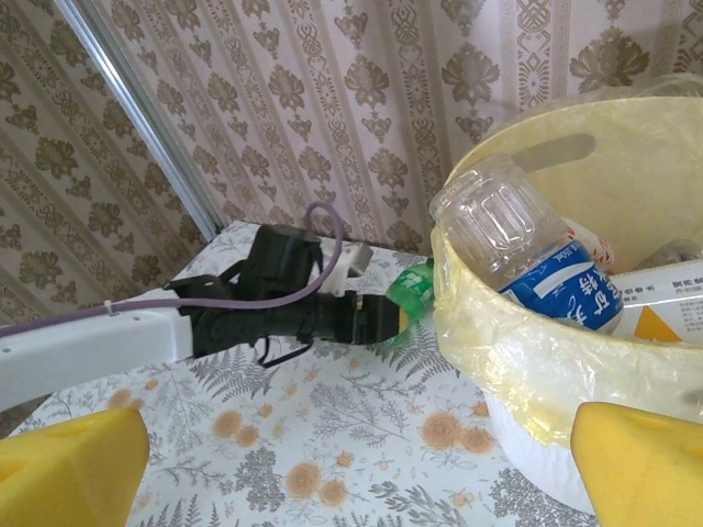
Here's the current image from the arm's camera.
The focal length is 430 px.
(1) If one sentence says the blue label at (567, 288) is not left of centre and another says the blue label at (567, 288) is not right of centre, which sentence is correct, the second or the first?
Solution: the first
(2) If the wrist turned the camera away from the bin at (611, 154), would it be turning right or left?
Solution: left
